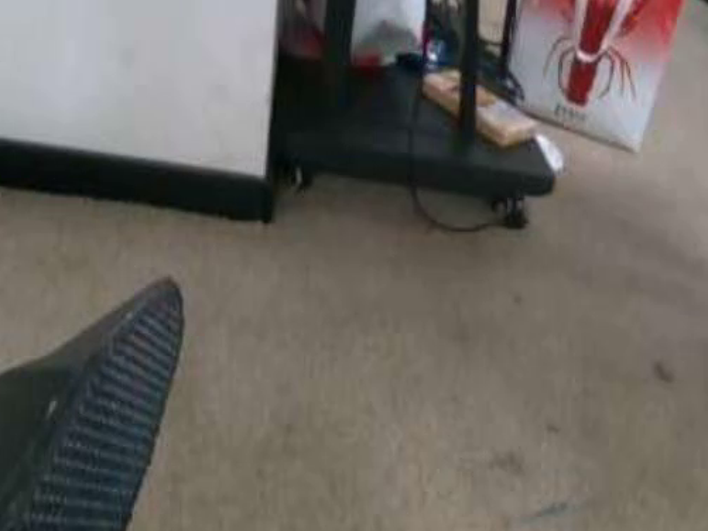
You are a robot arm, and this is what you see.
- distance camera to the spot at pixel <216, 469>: 61 centimetres
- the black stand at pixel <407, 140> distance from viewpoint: 98 centimetres
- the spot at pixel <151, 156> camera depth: 87 centimetres
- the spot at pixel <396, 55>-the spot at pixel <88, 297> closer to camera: the spot at pixel <88, 297>
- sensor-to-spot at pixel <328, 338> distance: 76 centimetres
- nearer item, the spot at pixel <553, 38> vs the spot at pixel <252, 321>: the spot at pixel <252, 321>
